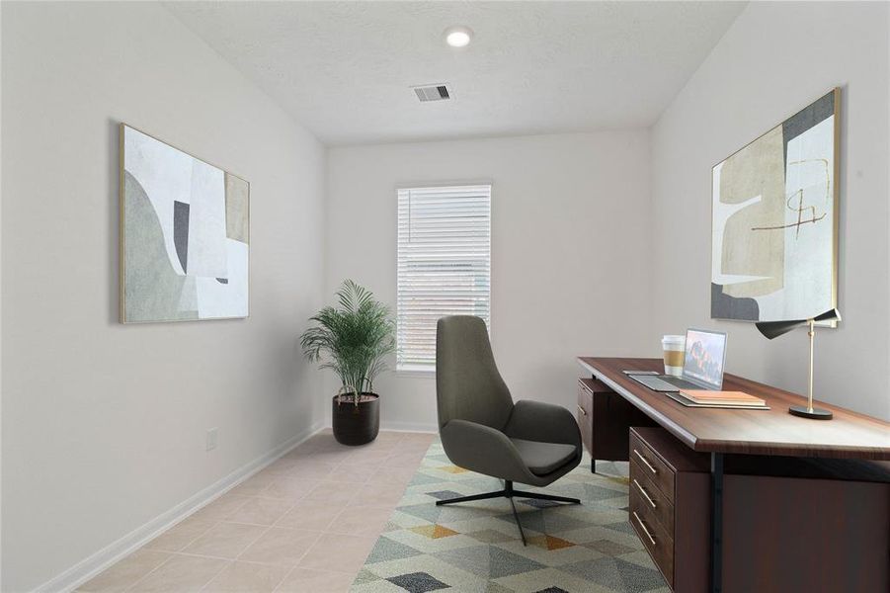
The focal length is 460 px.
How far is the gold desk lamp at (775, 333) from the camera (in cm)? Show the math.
Edge pixels: (829, 309), (829, 419)
Real span: about 36.5 cm
Apparent span = 419 - 309 = 110 px
Distance from the camera = focal length * real span / apparent span = 460 * 36.5 / 110 = 152.6 cm
